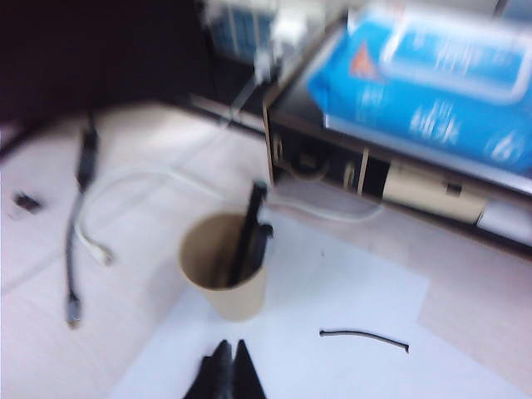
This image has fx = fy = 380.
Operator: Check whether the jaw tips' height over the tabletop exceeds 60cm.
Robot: No
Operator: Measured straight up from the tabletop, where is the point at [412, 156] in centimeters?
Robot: Its height is 11.3cm.
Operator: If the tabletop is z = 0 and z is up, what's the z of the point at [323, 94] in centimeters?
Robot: Its height is 13.9cm.
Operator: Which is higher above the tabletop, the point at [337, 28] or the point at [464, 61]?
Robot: The point at [464, 61] is higher.
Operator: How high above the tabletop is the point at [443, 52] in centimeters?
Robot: Its height is 16.8cm.
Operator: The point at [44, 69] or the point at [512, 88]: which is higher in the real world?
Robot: It's the point at [512, 88].
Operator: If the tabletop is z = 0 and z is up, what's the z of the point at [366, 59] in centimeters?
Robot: Its height is 16.5cm.
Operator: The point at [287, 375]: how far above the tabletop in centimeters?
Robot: Its height is 0.0cm.
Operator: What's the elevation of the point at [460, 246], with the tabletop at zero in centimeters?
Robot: It's 0.0cm up.
